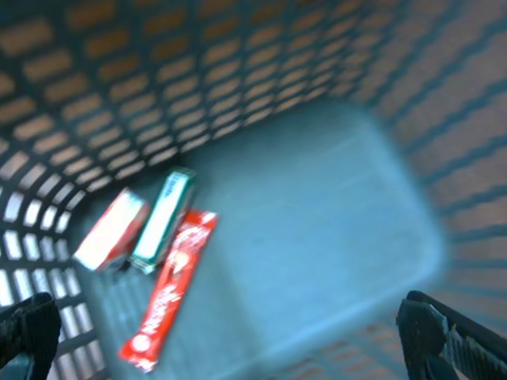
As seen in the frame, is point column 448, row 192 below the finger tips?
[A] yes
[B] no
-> B
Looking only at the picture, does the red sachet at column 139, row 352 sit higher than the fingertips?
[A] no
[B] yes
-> A
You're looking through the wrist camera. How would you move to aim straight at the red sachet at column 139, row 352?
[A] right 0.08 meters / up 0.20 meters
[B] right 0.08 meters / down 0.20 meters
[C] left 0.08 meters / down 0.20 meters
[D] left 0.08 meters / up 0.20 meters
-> C
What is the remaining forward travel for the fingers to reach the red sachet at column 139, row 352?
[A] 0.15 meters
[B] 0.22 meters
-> A
